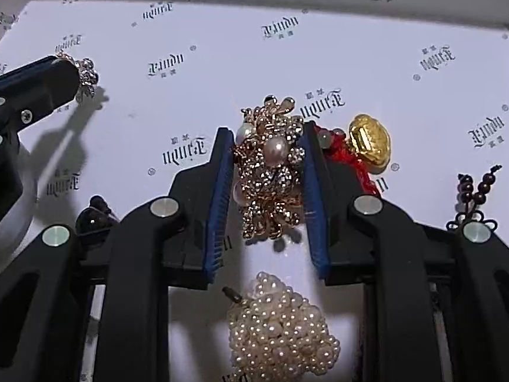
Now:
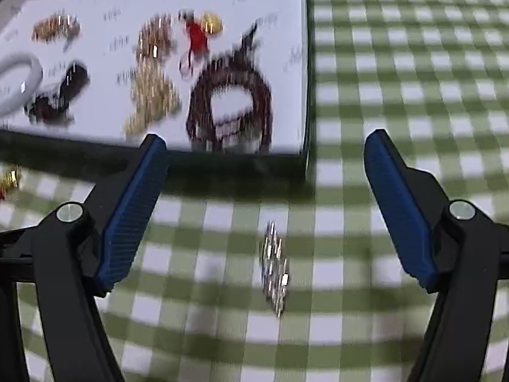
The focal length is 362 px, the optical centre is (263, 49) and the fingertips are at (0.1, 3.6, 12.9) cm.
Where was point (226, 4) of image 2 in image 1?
[402, 75]
